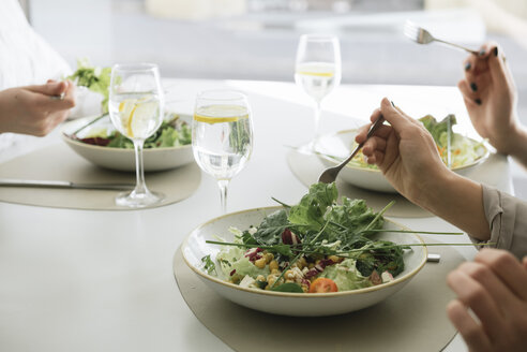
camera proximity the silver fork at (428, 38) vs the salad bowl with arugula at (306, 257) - the salad bowl with arugula
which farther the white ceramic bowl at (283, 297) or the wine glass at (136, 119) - the wine glass
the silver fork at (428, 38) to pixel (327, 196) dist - 545 millimetres
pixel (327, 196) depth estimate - 1023 millimetres
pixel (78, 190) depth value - 1305 millimetres
